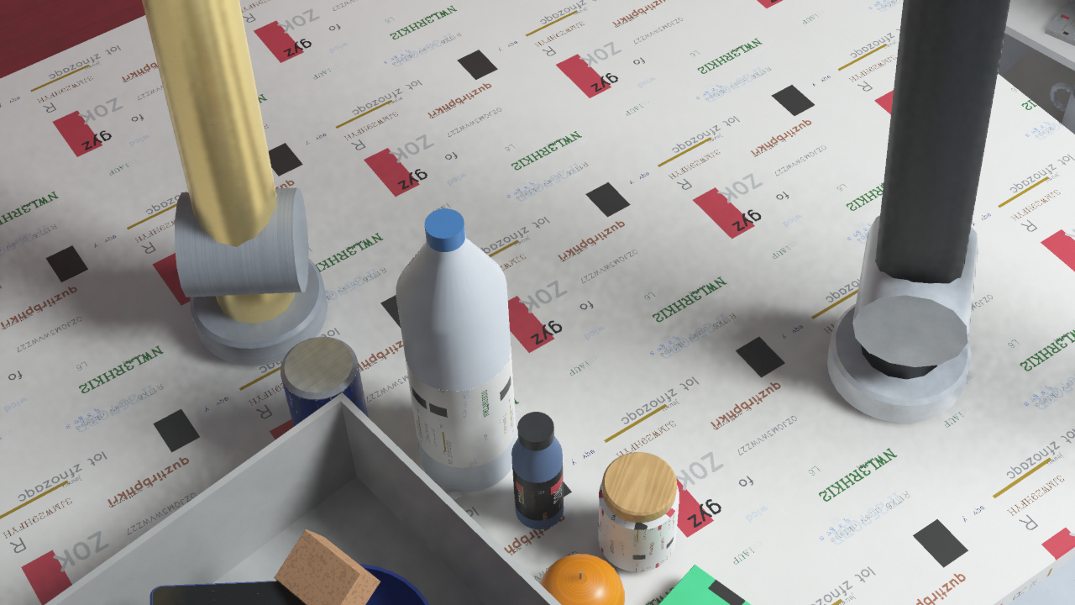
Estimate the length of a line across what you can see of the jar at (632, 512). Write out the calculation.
True size ≈ 6.4 cm
Edges: (599, 512), (677, 512)
Size in the image = 677 - 599 = 78 px
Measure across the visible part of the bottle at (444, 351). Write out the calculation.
True size ≈ 8.6 cm
Edges: (404, 357), (510, 342)
Size in the image = √((510 - 404)² + (357 - 342)²) = 107 px
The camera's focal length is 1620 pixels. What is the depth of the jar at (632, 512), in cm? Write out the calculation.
Depth = focal length · true size / size in the image = 1620 · 6.4 / 78 = 132.9 cm
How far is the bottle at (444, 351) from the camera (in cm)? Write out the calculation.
Depth = focal length · true size / size in the image = 1620 · 8.6 / 107 = 130.2 cm
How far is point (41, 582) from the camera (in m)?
1.393
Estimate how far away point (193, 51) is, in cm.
128.5
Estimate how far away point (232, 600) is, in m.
1.265
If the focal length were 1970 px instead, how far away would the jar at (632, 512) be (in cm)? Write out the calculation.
Depth = focal length · true size / size in the image = 1970 · 6.4 / 78 = 161.6 cm
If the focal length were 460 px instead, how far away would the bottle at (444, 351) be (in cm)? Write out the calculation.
Depth = focal length · true size / size in the image = 460 · 8.6 / 107 = 37.0 cm
